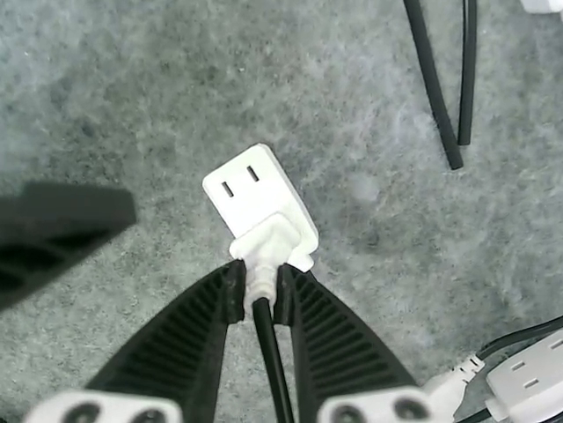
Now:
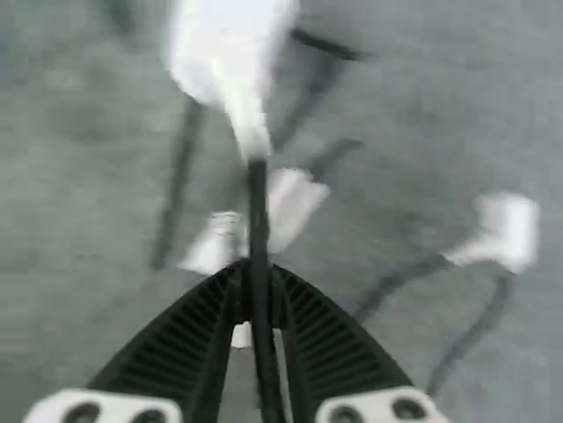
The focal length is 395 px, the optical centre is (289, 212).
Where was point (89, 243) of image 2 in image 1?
hidden
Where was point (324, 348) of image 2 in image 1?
on the gripper
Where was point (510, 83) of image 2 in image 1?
out of view
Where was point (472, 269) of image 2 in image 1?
out of view
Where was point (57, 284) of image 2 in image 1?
[286, 360]
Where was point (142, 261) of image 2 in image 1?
hidden
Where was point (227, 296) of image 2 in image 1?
on the gripper
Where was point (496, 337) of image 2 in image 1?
out of view
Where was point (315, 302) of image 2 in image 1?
on the gripper
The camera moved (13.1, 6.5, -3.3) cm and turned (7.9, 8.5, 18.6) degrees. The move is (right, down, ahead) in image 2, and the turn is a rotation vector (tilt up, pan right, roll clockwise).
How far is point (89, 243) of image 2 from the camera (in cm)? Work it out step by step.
Match in image 1: hidden, so can't triangulate
Depth by eye ≈ 22.9 cm
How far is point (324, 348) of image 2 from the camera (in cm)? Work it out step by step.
Match in image 1: it moves with the camera, so can't triangulate
Depth by eye ≈ 9.2 cm
